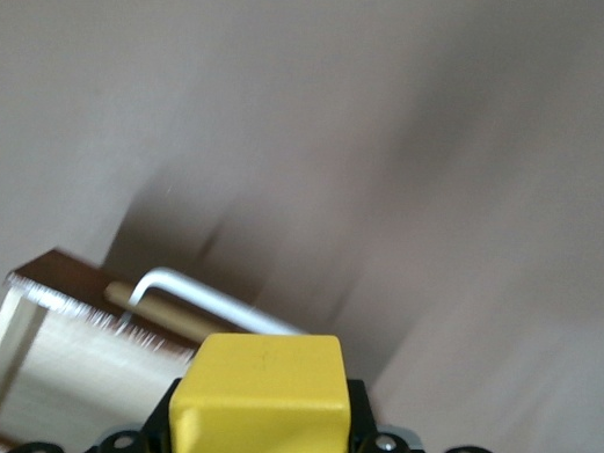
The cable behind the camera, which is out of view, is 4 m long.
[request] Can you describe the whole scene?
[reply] A yellow, rounded boxy part with black pieces and screws beside it sits at the bottom of the view. At the lower left is a tilted, blurry wooden structure with a dark brown top, pale panels, a tan rod and a silvery bent bar. The rest is a plain grayish surface with soft shadows.
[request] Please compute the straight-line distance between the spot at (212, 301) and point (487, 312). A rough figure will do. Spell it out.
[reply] Thirty-six centimetres
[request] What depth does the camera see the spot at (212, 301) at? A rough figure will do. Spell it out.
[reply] Thirty-seven centimetres
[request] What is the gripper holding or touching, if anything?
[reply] Nothing that can be clearly made out
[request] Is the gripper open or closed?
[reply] It can't be told from this photo, because no separate fingers or gap between them can be made out.
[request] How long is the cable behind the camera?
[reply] The cable behind the camera is 4 m long.
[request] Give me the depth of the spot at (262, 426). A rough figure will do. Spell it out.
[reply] Twelve centimetres
